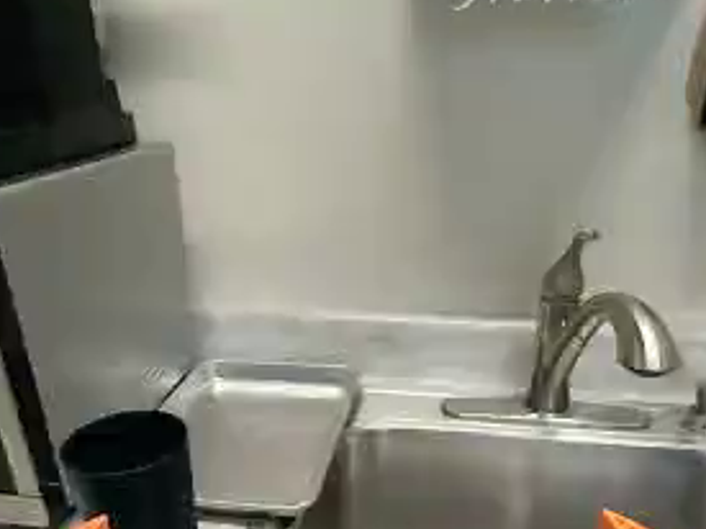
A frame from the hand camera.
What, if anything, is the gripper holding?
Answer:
It doesn't appear to be holding anything, as its orange tips are spread apart.
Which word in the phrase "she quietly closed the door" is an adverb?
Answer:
Quietly
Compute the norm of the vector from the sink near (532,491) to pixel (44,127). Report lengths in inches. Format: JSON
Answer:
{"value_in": 26.0}
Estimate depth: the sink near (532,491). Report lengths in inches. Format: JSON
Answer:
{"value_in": 28.4}
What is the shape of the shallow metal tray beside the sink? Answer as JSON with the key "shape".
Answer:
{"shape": "rectangular"}
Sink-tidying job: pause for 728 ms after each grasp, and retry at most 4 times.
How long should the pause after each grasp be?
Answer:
728 ms
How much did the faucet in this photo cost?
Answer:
I can't tell the faucet's price from a photo.
